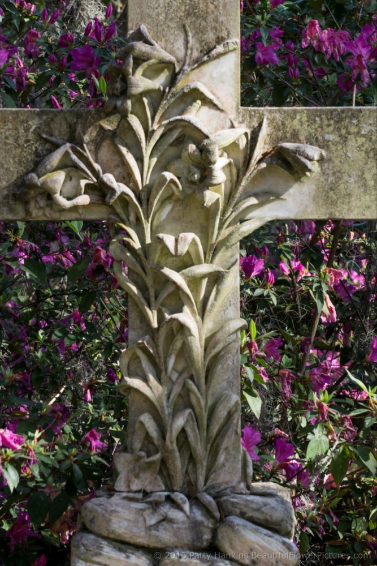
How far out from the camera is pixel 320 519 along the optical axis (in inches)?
247

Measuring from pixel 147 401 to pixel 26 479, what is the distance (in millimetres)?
862

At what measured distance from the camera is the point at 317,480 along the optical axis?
21.5ft

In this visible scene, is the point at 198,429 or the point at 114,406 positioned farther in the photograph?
the point at 114,406

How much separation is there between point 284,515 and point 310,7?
3217 millimetres

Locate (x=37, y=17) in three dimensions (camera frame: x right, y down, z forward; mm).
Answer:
(-773, -1352, 7498)

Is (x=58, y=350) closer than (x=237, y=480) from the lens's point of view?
No

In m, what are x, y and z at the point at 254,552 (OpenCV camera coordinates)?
(0.20, 0.84, 4.57)

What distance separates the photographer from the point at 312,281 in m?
6.63

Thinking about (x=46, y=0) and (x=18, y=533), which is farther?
(x=46, y=0)

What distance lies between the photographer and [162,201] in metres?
4.92

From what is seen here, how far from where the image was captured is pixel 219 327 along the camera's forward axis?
4.95 meters

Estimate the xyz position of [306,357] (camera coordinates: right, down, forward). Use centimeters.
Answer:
(55, 34, 678)

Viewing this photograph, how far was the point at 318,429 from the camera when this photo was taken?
5.50 meters

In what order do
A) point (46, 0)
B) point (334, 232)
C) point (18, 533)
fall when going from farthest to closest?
point (46, 0) > point (334, 232) > point (18, 533)

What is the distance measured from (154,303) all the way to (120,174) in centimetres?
47

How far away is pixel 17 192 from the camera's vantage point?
505 cm

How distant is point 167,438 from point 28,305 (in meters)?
2.31

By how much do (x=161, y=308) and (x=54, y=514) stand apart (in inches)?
36.5

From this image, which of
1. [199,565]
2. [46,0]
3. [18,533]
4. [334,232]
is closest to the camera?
[199,565]

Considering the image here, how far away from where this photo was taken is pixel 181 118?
4842 mm

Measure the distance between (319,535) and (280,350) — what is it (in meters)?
0.93

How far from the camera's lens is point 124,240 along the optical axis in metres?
5.10
